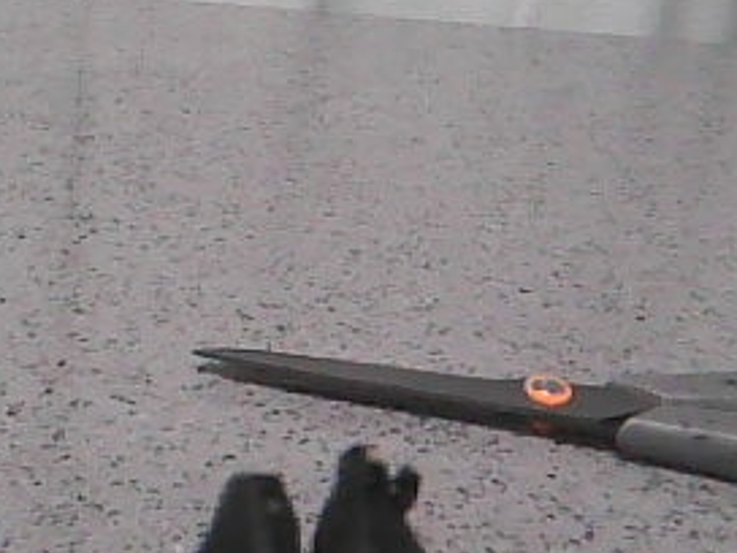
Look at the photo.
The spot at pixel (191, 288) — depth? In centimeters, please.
35.1 cm
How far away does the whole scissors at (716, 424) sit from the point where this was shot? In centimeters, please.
30.0 cm
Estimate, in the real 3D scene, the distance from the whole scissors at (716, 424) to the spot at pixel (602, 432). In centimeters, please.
2.4 cm
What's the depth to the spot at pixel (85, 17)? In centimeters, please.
55.9 cm
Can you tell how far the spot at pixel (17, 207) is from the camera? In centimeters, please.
38.6 cm
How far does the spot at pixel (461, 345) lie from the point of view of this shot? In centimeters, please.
34.2 cm
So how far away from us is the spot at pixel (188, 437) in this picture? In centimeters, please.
29.1 cm
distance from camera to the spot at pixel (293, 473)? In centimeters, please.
28.3 cm
